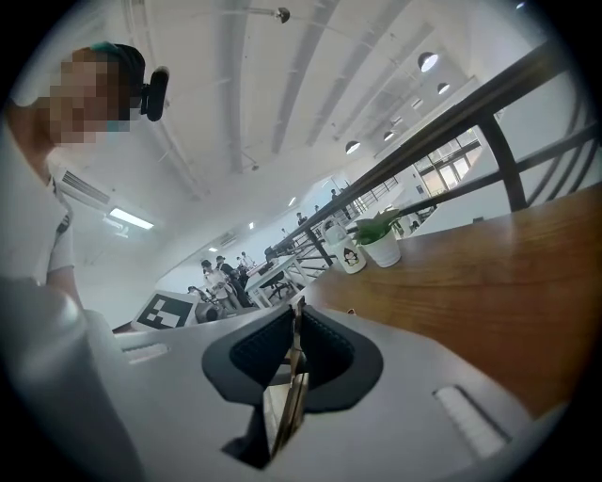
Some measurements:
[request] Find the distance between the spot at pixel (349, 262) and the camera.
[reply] Its depth is about 0.470 m.
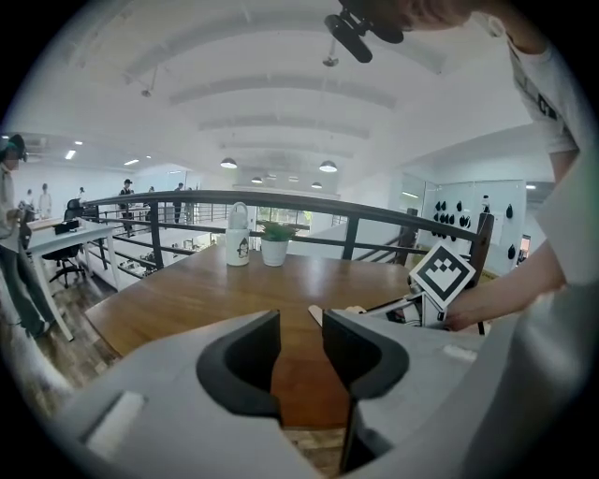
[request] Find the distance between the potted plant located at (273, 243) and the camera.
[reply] Its depth is about 0.468 m.
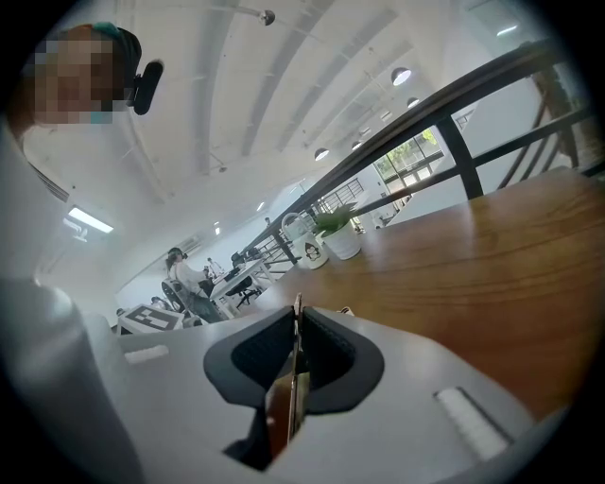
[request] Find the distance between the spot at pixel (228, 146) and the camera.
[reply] Its depth is about 3.099 m.
